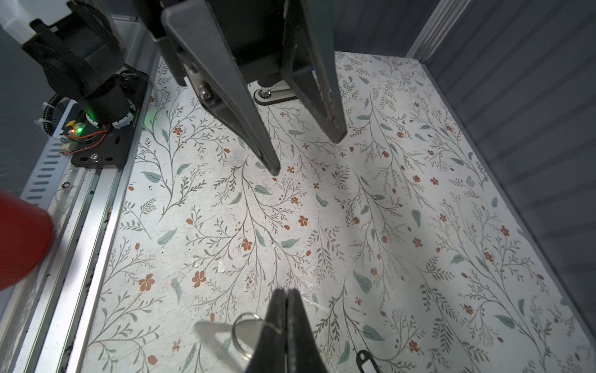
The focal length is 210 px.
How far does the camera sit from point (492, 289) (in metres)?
0.34

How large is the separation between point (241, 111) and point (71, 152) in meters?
0.38

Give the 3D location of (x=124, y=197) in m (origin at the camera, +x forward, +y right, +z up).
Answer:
(0.316, -0.245, -0.023)

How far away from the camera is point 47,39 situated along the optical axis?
0.23m

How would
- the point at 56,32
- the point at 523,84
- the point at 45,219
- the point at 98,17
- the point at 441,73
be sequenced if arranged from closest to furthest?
the point at 56,32
the point at 45,219
the point at 98,17
the point at 523,84
the point at 441,73

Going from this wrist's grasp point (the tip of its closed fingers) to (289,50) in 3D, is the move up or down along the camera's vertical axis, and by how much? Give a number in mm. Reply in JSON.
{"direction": "up", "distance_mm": 130}

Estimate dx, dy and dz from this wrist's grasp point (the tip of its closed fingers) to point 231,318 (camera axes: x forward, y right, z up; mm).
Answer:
(173, -70, -113)

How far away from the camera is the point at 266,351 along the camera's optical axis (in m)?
0.06

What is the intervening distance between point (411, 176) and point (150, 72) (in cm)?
57.9

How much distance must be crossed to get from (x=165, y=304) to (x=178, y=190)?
5.94 inches

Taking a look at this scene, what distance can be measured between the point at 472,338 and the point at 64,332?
20.79 inches

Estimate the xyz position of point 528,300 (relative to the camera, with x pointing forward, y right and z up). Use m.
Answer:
(0.341, 0.395, -0.181)

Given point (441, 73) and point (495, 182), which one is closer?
point (495, 182)

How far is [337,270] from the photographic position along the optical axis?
0.32 meters

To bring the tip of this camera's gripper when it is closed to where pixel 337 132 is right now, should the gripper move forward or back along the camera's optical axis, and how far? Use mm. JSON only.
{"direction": "forward", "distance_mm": 26}

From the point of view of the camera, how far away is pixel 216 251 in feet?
0.99

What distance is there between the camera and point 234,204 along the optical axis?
13.25 inches

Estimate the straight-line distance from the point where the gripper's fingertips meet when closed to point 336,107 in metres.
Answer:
0.09

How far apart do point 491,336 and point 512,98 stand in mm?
451

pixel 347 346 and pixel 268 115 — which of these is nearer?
pixel 347 346

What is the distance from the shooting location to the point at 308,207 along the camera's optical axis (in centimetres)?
35.5

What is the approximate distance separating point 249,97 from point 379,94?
0.53 m

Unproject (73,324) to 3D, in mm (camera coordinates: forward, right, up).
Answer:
(242, -248, -155)

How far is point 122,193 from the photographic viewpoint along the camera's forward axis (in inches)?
12.54

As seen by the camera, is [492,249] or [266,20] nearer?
[266,20]

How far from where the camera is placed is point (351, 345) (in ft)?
0.90

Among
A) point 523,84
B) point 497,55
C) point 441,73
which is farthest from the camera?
point 441,73
